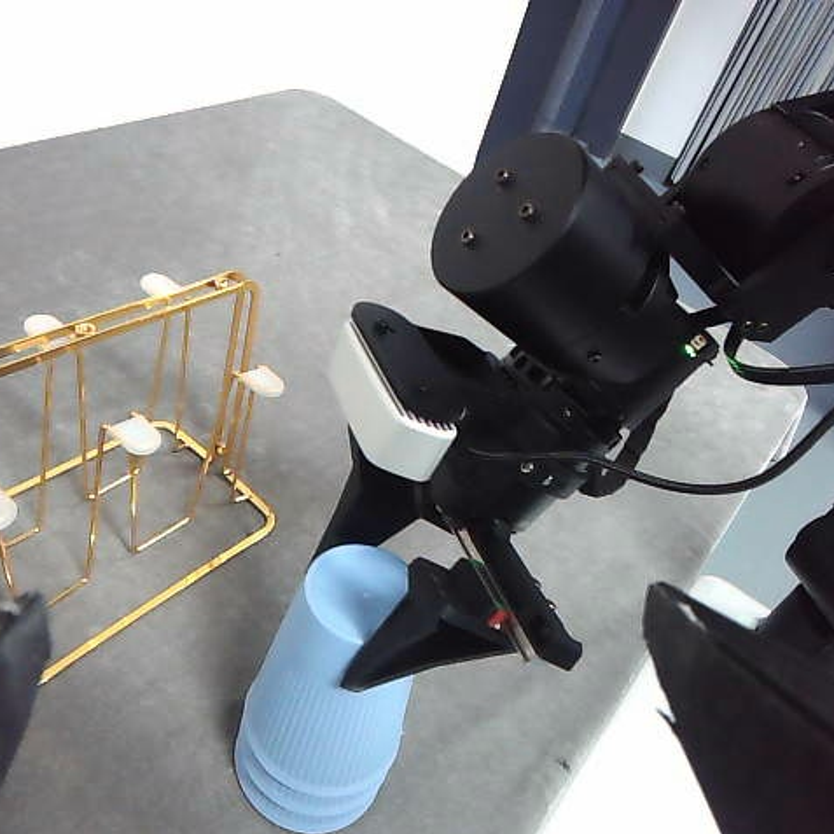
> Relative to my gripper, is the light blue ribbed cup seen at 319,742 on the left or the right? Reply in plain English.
To grasp the light blue ribbed cup seen at 319,742, the jaws have to slide left.
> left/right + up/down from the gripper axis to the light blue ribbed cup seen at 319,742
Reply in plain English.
The alignment correction needed for the light blue ribbed cup seen at 319,742 in the gripper's own frame is 0.6 in to the left and 7.8 in down.
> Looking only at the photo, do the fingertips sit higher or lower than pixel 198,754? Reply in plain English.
The fingertips are higher in the photo.
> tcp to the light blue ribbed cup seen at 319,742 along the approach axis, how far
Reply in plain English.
Depth-wise, along the approach, the light blue ribbed cup seen at 319,742 lies in front of the fingers by 7.5 in.
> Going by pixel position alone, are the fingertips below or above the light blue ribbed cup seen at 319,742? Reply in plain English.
In the picture, the fingertips are above the light blue ribbed cup seen at 319,742.
